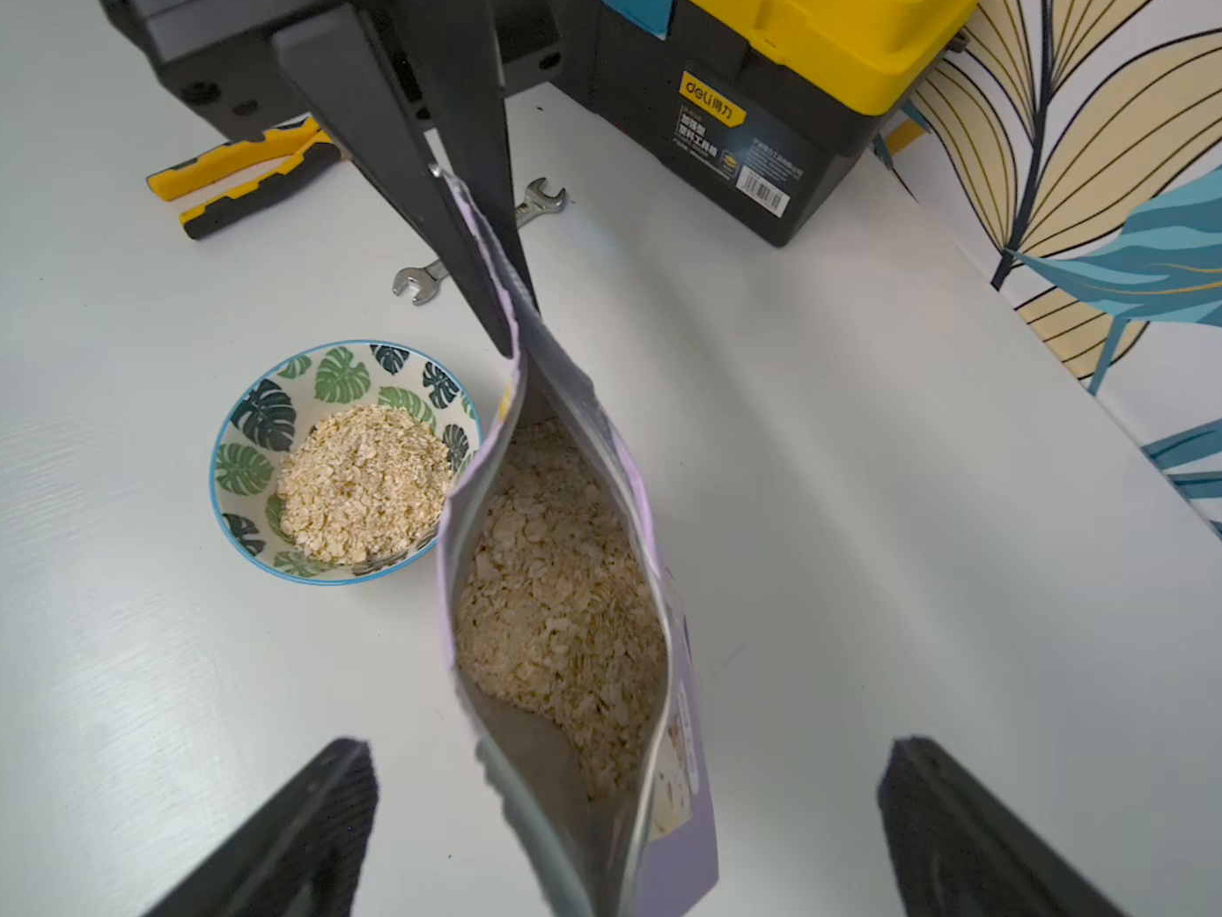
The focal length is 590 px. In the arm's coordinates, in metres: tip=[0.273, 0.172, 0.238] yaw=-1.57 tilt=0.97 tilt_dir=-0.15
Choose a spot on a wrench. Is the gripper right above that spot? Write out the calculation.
Wrench: at (541, 205)
Going straight down, the gripper lands at: (537, 767)
Error right in the picture ≈ -0.026 m
Error up in the picture ≈ 0.347 m
Picture right, in the arm's axes = (cos(yaw), sin(yaw)) = (cos(-1.57), sin(-1.57)) = (0.001, -1.000)
Picture up, in the arm's axes = (-sin(yaw), cos(yaw)) = (1.000, 0.001)
Move = error right × picture right + error up × picture up = -0.026 × (0.001, -1.000) + 0.347 × (1.000, 0.001) = (0.347, 0.026) m
New position = tip + move = (0.273, 0.172) + (0.347, 0.026) = (0.620, 0.198) m
Distance to move = √(0.347² + 0.026²) = 0.348 m
Lined up (within 0.02 m)? 0.348 ≥ 0.02, so no
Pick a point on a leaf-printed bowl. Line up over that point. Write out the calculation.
Leaf-printed bowl: at (347, 374)
Going straight down, the gripper lands at: (537, 767)
Error right in the picture ≈ -0.118 m
Error up in the picture ≈ 0.173 m
Picture right, in the arm's axes = (cos(yaw), sin(yaw)) = (cos(-1.57), sin(-1.57)) = (0.001, -1.000)
Picture up, in the arm's axes = (-sin(yaw), cos(yaw)) = (1.000, 0.001)
Move = error right × picture right + error up × picture up = -0.118 × (0.001, -1.000) + 0.173 × (1.000, 0.001) = (0.173, 0.118) m
New position = tip + move = (0.273, 0.172) + (0.173, 0.118) = (0.446, 0.290) m
Distance to move = √(0.173² + 0.118²) = 0.209 m
Lined up before the move (within 0.02 m)? 0.209 ≥ 0.02, so no
